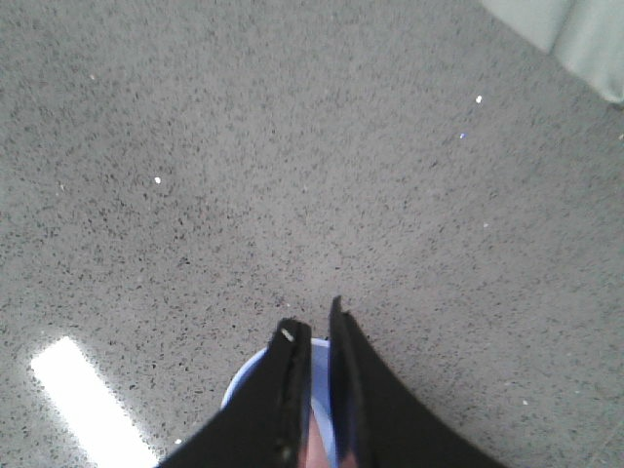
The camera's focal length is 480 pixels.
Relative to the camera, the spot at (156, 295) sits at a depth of 34 cm.
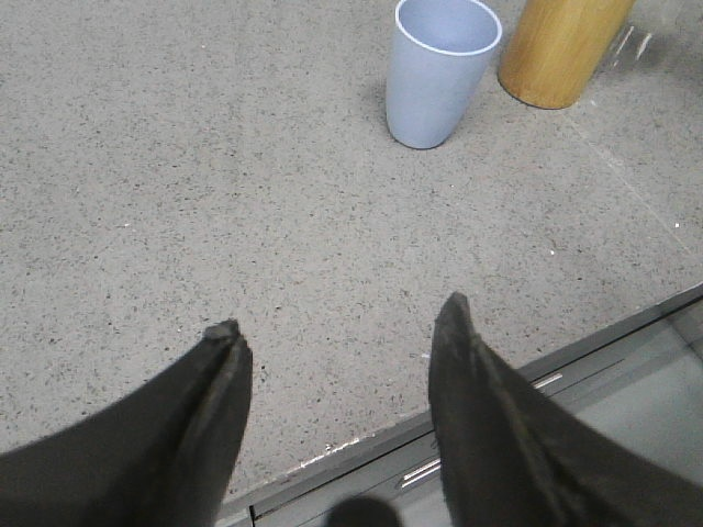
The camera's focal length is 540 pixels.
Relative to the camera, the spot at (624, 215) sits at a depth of 44 cm.
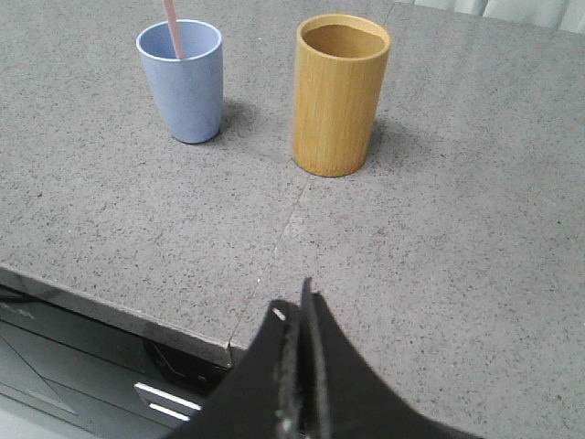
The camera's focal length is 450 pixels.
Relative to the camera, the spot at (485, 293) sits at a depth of 37 cm.
